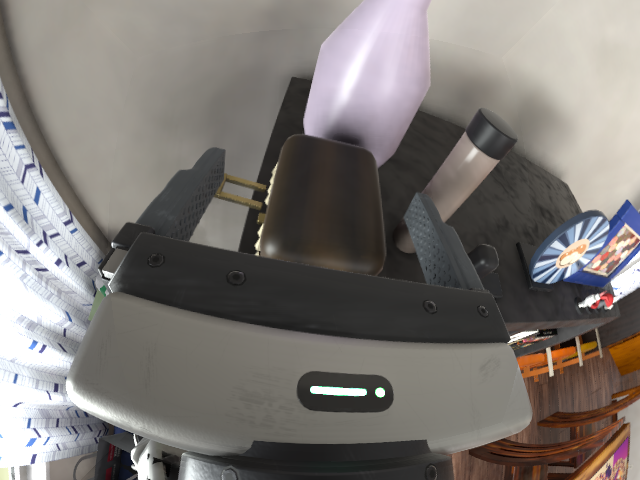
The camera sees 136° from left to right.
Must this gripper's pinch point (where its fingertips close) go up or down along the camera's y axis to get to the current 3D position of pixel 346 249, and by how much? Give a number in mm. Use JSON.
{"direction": "down", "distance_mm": 37}

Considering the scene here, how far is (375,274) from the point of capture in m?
0.153

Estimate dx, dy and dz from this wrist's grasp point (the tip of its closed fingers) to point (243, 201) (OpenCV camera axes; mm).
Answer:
(-51, 7, 22)

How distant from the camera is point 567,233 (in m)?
0.203

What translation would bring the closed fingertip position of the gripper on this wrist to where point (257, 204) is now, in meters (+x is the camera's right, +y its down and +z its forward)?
(-0.042, 0.008, 0.025)

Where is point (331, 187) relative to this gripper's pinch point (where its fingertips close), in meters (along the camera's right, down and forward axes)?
(0.006, 0.000, 0.015)

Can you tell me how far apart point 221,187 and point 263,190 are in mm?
30

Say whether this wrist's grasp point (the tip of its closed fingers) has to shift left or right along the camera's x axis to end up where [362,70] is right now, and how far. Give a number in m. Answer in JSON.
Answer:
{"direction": "right", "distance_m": 0.030}

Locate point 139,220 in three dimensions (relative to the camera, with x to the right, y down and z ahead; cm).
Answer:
(-6.4, -0.7, 8.1)

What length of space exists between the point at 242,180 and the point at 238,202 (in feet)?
0.060

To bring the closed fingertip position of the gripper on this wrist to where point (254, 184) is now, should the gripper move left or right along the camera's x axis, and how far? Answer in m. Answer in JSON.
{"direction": "left", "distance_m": 0.046}

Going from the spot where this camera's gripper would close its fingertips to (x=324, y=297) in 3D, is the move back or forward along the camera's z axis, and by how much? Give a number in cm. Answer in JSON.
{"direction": "back", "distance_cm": 8.7}

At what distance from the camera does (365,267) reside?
0.481ft

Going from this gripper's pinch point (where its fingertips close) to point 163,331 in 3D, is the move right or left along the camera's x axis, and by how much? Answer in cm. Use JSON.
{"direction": "left", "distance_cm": 3.1}

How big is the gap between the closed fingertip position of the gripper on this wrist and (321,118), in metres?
0.096

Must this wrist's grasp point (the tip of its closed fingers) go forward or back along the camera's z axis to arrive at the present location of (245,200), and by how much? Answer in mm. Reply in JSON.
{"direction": "forward", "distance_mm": 23}

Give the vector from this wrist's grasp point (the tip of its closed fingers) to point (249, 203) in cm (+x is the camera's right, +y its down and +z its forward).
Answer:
(-4.7, 0.8, 2.3)

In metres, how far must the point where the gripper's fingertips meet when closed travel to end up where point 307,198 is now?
0.013

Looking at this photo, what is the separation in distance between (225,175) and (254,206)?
31 mm

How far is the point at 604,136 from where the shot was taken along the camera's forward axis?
0.381 meters
